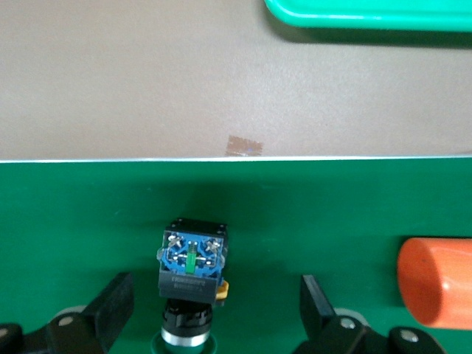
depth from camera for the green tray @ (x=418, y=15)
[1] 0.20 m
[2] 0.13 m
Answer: [1]
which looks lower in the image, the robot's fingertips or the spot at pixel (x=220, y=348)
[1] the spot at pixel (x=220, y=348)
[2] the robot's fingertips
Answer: [1]
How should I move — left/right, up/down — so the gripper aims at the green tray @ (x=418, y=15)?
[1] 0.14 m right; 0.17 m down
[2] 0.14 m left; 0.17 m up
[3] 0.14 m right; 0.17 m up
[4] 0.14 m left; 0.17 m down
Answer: [3]
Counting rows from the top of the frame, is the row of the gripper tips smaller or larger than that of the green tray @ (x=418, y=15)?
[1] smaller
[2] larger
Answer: [2]
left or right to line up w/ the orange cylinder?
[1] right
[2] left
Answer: [1]
